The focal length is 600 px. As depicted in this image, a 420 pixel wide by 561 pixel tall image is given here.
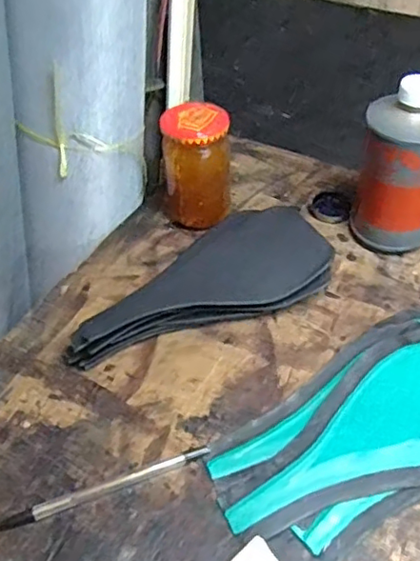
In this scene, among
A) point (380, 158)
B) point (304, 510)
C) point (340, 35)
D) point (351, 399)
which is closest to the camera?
point (304, 510)

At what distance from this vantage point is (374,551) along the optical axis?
37.0 cm

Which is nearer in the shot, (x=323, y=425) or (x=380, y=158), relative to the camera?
(x=323, y=425)

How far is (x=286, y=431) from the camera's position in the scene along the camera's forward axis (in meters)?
0.420

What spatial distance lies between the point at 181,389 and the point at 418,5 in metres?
0.421

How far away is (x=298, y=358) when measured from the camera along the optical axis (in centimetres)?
47.1

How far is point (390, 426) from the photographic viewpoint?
16.21 inches

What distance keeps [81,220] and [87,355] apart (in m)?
0.168

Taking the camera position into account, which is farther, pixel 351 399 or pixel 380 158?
pixel 380 158

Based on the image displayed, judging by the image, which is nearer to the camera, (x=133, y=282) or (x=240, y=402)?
(x=240, y=402)

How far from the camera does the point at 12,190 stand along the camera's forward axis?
1.873ft

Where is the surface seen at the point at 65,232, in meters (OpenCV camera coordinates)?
(-0.140, -0.047, 0.584)

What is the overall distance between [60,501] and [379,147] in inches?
14.08

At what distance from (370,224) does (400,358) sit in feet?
0.462

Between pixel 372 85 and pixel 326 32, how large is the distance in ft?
0.245

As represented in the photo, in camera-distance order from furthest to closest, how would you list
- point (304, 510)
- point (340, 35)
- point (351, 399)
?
point (340, 35)
point (351, 399)
point (304, 510)

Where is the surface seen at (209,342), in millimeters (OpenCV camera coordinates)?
(0, 49, 484)

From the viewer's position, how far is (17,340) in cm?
49.4

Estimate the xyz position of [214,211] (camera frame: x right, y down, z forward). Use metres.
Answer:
(0.005, -0.066, 0.570)

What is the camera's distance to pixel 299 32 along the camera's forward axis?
2.080 feet

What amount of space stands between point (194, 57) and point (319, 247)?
0.907 feet

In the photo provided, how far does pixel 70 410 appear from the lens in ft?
1.469

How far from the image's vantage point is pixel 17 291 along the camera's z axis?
0.621 meters
